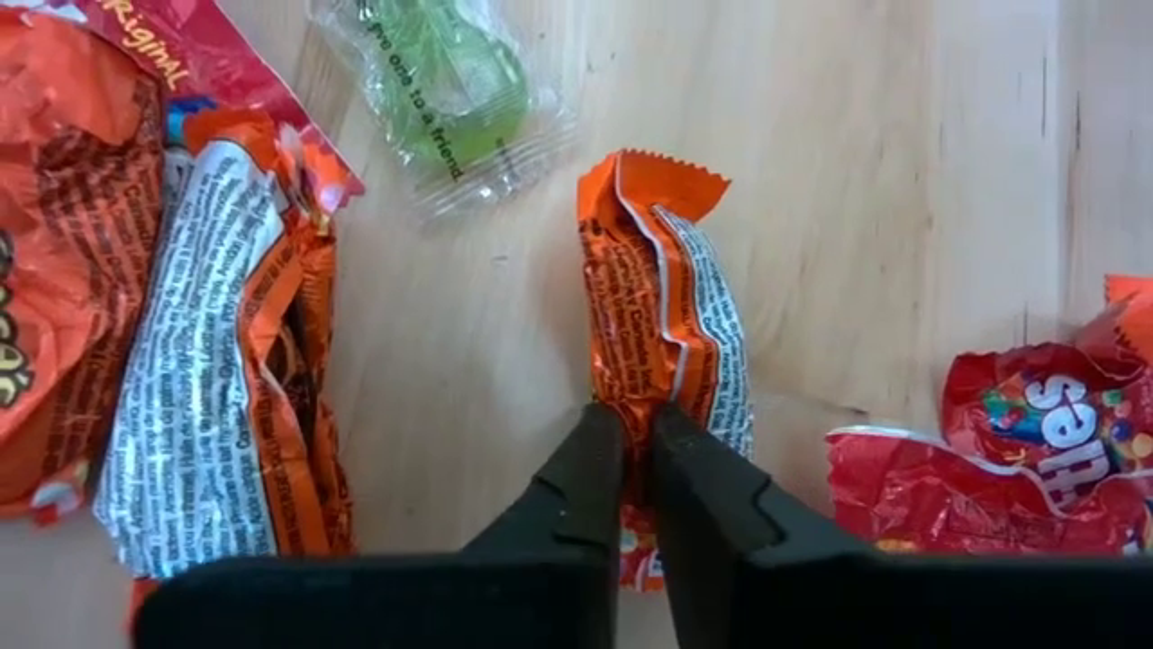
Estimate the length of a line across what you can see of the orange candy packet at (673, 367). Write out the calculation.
True span ≈ 2.8 cm
Edge pixels: (592, 375), (745, 360)
Apparent span = √((745 − 592)² + (375 − 360)²) = 154 px
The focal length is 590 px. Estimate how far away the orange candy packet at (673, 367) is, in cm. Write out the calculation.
Distance = focal length × true span / apparent span = 590 × 2.8 / 154 = 10.7 cm
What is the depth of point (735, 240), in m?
0.13
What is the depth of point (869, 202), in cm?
13.7
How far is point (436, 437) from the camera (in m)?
0.10
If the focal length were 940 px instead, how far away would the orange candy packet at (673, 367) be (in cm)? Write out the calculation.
Distance = focal length × true span / apparent span = 940 × 2.8 / 154 = 17.1 cm
